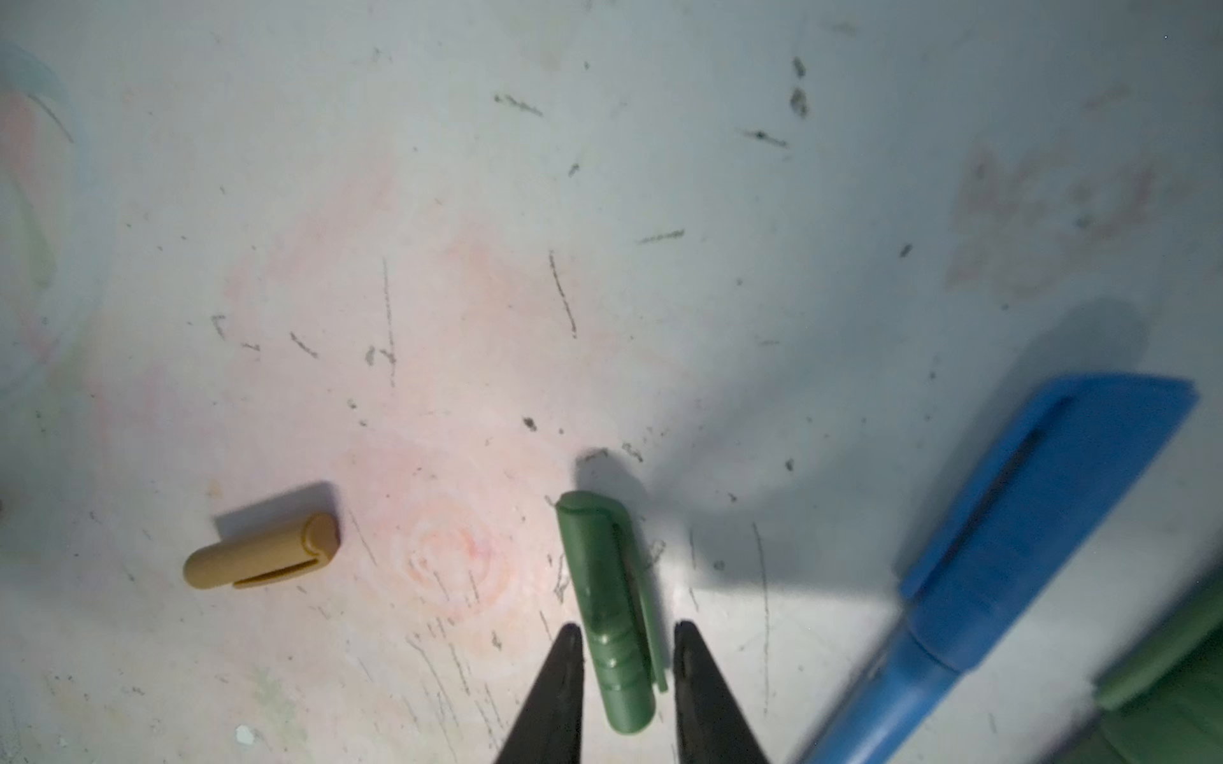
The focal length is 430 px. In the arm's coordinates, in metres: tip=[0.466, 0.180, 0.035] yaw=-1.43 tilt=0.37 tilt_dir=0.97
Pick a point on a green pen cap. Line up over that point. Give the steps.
Green pen cap: at (609, 608)
Where the gripper would land: (626, 621)
Offset right in the image ~ -0.005 m
Offset up in the image ~ 0.003 m
Image right, in the arm's axes = (cos(yaw), sin(yaw)) = (cos(-1.43), sin(-1.43)) = (0.140, -0.990)
Image up, in the arm's axes = (-sin(yaw), cos(yaw)) = (0.990, 0.140)
Move = offset right * image right + offset up * image up = -0.005 * (0.140, -0.990) + 0.003 * (0.990, 0.140) = (0.002, 0.005) m
Target = tip + move = (0.466, 0.180) + (0.002, 0.005) = (0.468, 0.185) m
Distance to move = sqrt(0.002**2 + 0.005**2) = 0.005 m
Lined up before the move (within 0.02 m)? 0.005 < 0.02, so yes
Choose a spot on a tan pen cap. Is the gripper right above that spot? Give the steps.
Tan pen cap: at (262, 552)
Where the gripper would land: (626, 621)
Offset right in the image ~ -0.113 m
Offset up in the image ~ 0.000 m
Image right, in the arm's axes = (cos(yaw), sin(yaw)) = (cos(-1.43), sin(-1.43)) = (0.140, -0.990)
Image up, in the arm's axes = (-sin(yaw), cos(yaw)) = (0.990, 0.140)
Move = offset right * image right + offset up * image up = -0.113 * (0.140, -0.990) + 0.000 * (0.990, 0.140) = (-0.016, 0.112) m
Target = tip + move = (0.466, 0.180) + (-0.016, 0.112) = (0.450, 0.292) m
Distance to move = sqrt((-0.016)**2 + 0.112**2) = 0.113 m
Lined up (within 0.02 m)? 0.113 >= 0.02, so no
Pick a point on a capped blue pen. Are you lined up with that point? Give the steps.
Capped blue pen: at (1032, 529)
Where the gripper would land: (626, 621)
Offset right in the image ~ 0.073 m
Offset up in the image ~ 0.033 m
Image right, in the arm's axes = (cos(yaw), sin(yaw)) = (cos(-1.43), sin(-1.43)) = (0.140, -0.990)
Image up, in the arm's axes = (-sin(yaw), cos(yaw)) = (0.990, 0.140)
Move = offset right * image right + offset up * image up = 0.073 * (0.140, -0.990) + 0.033 * (0.990, 0.140) = (0.043, -0.068) m
Target = tip + move = (0.466, 0.180) + (0.043, -0.068) = (0.509, 0.112) m
Distance to move = sqrt(0.043**2 + (-0.068)**2) = 0.080 m
Lined up (within 0.02 m)? 0.080 >= 0.02, so no
